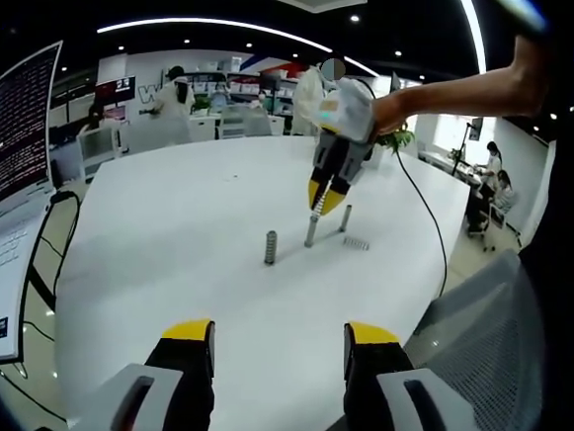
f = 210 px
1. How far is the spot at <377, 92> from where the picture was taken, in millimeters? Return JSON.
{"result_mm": 5000}
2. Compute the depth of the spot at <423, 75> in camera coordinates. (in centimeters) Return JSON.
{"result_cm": 367}
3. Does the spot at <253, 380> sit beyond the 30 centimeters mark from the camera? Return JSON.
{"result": false}
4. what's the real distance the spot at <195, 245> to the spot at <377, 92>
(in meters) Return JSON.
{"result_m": 6.62}
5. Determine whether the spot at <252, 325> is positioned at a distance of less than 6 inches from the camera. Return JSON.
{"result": false}
